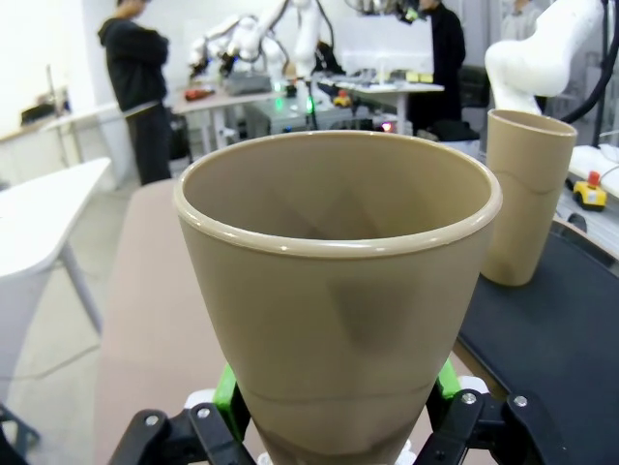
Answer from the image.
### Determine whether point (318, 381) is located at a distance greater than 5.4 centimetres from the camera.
yep

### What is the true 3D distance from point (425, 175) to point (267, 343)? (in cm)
7.1 centimetres

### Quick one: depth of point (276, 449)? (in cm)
10.6 centimetres

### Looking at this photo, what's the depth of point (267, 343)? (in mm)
69 millimetres

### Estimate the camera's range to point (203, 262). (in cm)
6.8 centimetres

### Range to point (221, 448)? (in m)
0.078 metres

